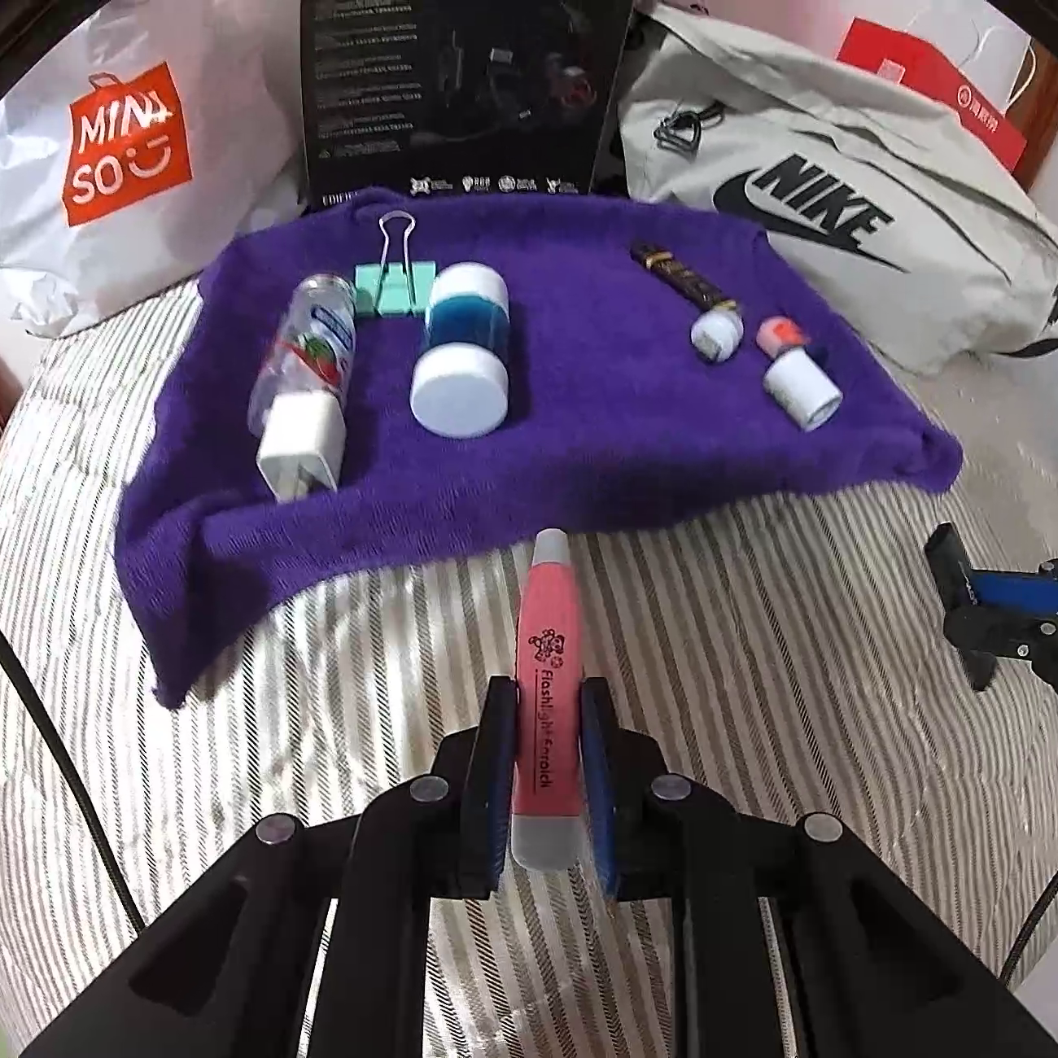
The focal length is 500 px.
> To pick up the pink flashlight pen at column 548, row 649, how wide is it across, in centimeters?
roughly 1.4 centimeters
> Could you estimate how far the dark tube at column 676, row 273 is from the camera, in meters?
Somewhere near 0.255 meters.
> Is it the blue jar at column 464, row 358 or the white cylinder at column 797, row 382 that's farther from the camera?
The white cylinder is farther.
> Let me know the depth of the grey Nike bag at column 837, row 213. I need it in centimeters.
I'd say 22.8 centimeters.
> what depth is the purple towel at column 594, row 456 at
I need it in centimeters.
Its depth is about 15.2 centimeters.
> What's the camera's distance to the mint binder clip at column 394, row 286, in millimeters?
Depth: 211 millimeters.
